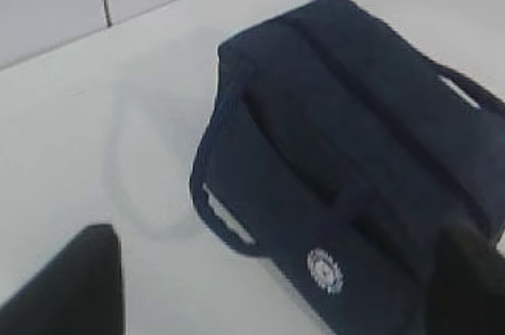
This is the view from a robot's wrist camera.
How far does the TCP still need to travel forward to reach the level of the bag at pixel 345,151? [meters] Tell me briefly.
0.304 m along the approach axis.
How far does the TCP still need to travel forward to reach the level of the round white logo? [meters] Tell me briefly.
0.309 m along the approach axis.
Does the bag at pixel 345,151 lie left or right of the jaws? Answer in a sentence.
For the bag at pixel 345,151, it's right.
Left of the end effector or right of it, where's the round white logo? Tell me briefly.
The round white logo? right.
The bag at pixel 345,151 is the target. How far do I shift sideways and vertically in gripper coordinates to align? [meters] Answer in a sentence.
You'd move 0.046 m right and 0.131 m down.
